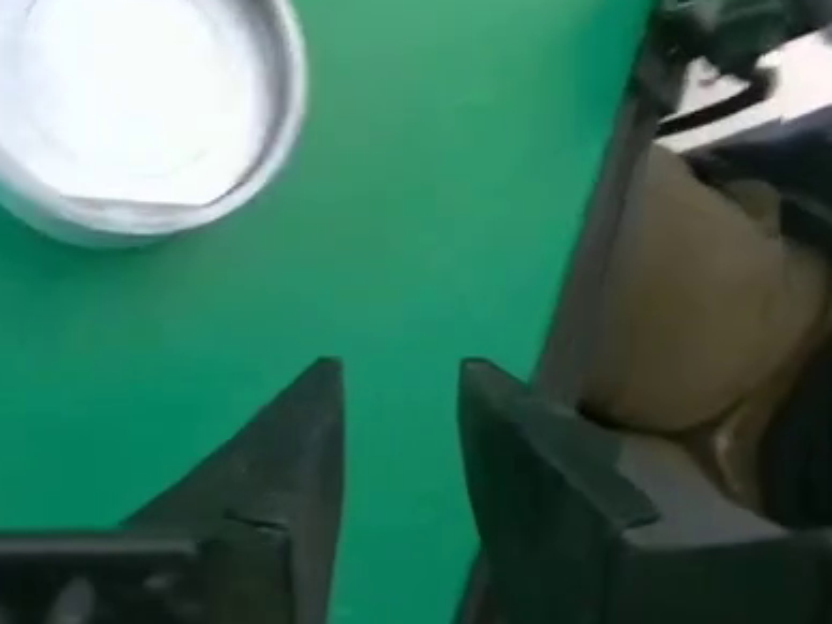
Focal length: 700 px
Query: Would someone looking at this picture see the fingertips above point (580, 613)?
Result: yes
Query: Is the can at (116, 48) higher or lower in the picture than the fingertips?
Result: higher
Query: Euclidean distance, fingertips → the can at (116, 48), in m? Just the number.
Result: 0.081
